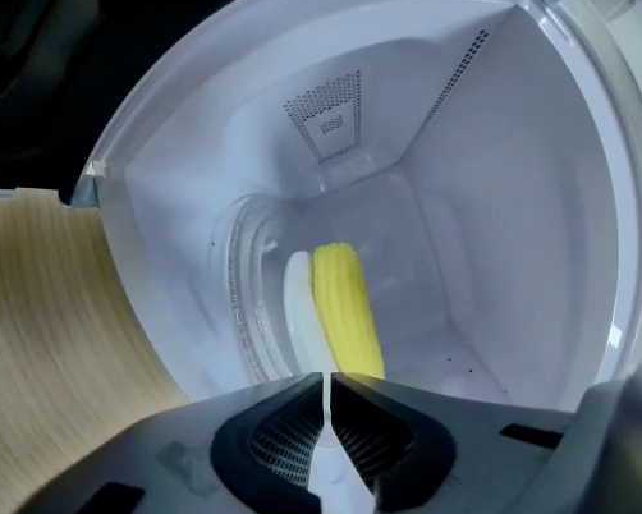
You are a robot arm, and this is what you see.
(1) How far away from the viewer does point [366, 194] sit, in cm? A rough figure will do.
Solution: 27 cm from the camera.
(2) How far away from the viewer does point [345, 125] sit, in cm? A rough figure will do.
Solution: 16 cm from the camera.
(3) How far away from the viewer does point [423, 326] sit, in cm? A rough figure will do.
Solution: 30 cm from the camera.
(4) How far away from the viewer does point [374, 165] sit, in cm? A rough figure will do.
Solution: 26 cm from the camera.
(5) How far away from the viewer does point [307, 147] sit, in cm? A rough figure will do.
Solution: 17 cm from the camera.
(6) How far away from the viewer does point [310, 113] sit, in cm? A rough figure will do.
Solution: 13 cm from the camera.
